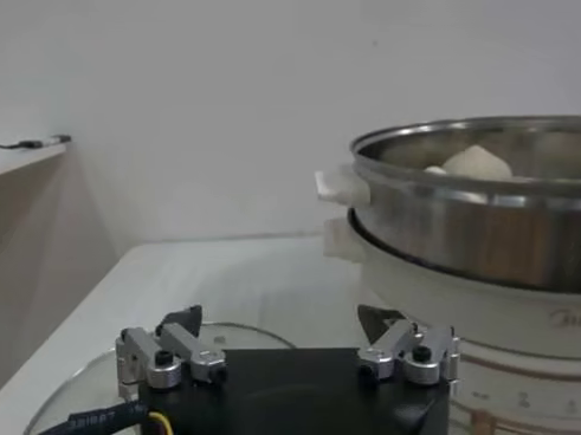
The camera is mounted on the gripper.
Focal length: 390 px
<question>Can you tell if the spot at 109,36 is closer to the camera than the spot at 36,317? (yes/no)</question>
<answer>Yes.</answer>
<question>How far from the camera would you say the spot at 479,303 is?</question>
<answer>28.7cm.</answer>
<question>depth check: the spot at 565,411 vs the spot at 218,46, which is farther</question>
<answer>The spot at 218,46.</answer>
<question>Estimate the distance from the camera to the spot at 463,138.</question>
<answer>47.8cm.</answer>
